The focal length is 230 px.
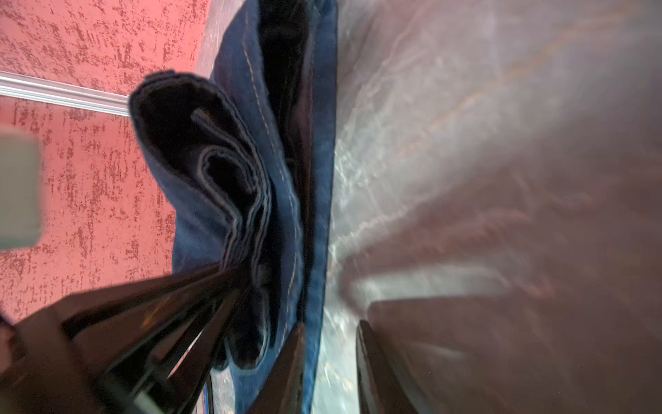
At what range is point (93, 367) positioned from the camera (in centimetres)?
7.9

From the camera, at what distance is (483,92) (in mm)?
64

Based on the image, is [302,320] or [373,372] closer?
[373,372]

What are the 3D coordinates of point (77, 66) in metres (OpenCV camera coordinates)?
(-0.518, -0.262, 0.485)

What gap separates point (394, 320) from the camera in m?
0.087

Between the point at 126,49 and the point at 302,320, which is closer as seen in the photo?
the point at 302,320

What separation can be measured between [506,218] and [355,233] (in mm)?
56

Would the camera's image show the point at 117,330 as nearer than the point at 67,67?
Yes

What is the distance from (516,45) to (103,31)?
62.5cm

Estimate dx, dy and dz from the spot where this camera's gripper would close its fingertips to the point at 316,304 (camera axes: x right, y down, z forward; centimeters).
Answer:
(-0.4, 0.1, 3.0)

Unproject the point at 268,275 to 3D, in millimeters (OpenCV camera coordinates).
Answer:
(-36, 43, 144)

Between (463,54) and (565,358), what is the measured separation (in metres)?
0.076

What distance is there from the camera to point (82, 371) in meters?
0.078

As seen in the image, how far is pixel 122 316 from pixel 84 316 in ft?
0.044

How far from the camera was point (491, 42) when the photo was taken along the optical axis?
0.206 feet

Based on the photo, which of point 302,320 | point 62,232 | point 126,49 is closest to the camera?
point 302,320

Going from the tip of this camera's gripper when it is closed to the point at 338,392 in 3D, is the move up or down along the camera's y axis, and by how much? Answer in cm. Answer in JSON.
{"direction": "down", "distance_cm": 3.7}

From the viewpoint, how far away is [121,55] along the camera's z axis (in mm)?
470

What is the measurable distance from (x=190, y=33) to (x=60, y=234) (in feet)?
1.593

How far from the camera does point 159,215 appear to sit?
61.2 cm

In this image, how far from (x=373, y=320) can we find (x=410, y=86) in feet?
0.281

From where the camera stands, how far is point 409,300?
0.272 ft

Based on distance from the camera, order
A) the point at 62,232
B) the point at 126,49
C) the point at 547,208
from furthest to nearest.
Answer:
1. the point at 62,232
2. the point at 126,49
3. the point at 547,208

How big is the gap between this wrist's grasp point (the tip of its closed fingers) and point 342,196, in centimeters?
5.6

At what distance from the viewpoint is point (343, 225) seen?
0.111 metres

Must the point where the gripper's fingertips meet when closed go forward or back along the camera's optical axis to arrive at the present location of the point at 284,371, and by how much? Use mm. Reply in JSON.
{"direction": "back", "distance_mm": 26}

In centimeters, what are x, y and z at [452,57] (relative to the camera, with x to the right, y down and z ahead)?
(3.8, -4.1, 7.1)
